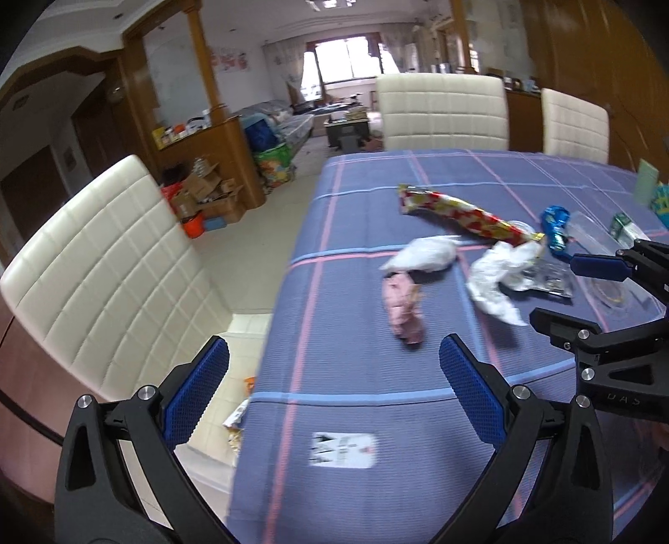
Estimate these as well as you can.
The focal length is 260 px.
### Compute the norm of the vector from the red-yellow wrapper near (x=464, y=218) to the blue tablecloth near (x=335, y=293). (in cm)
They're about 17.7 centimetres apart.

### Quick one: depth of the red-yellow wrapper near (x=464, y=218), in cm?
Approximately 27.5 centimetres.

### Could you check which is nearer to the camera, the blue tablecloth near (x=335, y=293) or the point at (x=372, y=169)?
Going with the blue tablecloth near (x=335, y=293).

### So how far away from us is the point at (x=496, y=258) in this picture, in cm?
That's 20.6 centimetres.

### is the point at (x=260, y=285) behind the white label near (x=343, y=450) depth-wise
Yes

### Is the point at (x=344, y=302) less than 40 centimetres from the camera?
Yes

